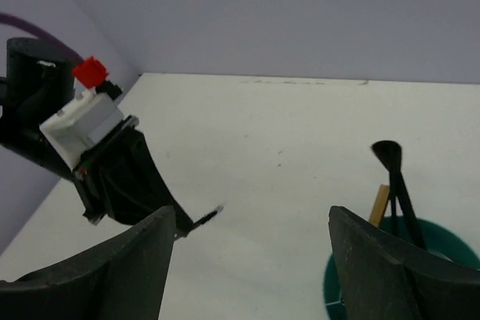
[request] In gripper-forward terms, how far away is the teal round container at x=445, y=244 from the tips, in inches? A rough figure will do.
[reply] It's 3in.
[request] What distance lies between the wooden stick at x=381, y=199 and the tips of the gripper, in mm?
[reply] Around 226mm to the wooden stick at x=381, y=199.
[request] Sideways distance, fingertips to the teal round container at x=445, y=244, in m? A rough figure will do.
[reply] Probably 0.20m right.
